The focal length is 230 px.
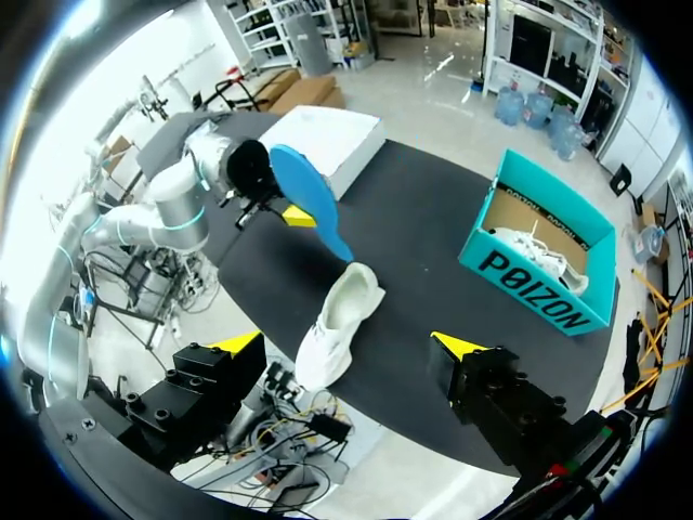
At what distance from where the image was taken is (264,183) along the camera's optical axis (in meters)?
0.305

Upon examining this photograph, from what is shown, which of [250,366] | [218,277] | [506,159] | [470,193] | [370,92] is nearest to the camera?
[250,366]

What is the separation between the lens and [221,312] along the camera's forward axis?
142.9 cm

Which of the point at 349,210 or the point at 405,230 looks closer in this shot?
the point at 405,230

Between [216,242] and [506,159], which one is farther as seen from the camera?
[216,242]

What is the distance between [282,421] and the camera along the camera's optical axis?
0.933 m

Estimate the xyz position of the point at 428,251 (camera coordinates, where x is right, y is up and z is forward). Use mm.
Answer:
(192, 9, 531)

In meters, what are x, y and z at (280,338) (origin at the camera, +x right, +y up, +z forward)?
(-0.165, -0.203, 0.518)

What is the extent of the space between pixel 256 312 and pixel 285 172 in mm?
450

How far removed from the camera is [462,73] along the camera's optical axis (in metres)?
2.181

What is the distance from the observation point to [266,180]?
306mm

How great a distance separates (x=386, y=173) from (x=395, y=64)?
3.247 m

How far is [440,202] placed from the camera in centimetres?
57.6

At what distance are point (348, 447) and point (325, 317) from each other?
3.236 feet

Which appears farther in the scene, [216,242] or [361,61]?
[361,61]

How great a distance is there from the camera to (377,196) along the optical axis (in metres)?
0.621

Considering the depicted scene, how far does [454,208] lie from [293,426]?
121.4 cm

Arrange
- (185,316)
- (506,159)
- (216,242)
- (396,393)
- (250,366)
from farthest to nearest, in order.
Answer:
1. (185,316)
2. (216,242)
3. (506,159)
4. (396,393)
5. (250,366)

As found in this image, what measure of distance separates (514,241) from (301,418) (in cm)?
119.9

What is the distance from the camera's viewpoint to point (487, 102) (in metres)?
1.831

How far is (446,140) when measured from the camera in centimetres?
167.6

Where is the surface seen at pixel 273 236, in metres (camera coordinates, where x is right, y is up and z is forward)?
(-0.217, 0.054, 0.639)

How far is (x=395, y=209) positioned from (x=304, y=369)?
450 mm
